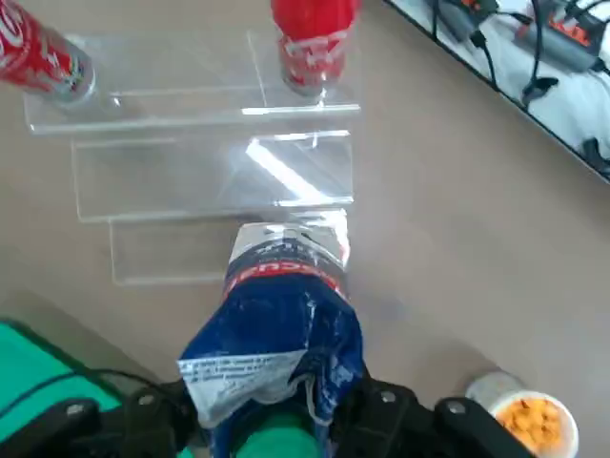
which is deeper the spot at pixel 263,62 or the spot at pixel 524,103
The spot at pixel 524,103.
Looking at this photo, what's the depth of the spot at pixel 100,314?
18.9 inches.
Let me know the depth of the spot at pixel 522,351.
19.7 inches.
So how far away from us is the spot at pixel 97,350 in this picture?
19.1 inches.
